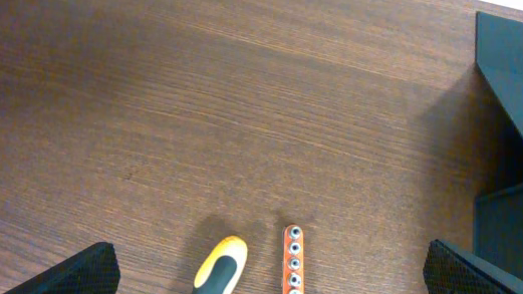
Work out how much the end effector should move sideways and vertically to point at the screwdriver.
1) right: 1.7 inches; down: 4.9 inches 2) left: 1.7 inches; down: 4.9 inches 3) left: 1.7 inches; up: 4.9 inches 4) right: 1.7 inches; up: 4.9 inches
2) left: 1.7 inches; down: 4.9 inches
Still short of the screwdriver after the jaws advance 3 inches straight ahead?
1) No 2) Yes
2) Yes
